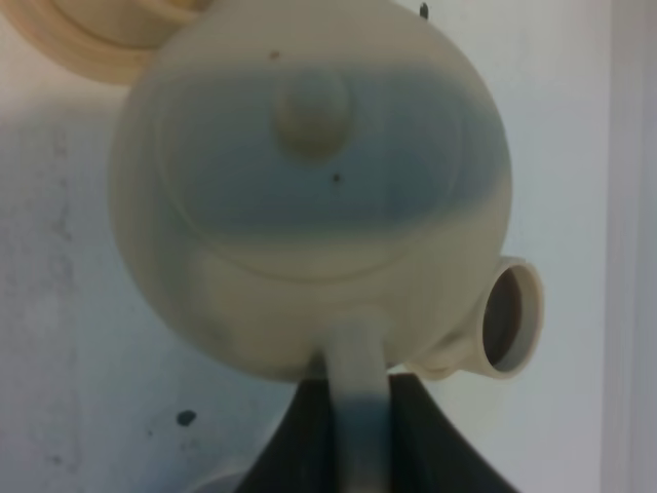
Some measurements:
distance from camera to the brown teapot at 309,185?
13.4 cm
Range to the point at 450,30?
29.1 cm
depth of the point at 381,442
10.0 cm
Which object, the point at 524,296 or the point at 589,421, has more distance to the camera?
The point at 589,421
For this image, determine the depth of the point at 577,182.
37.9 cm
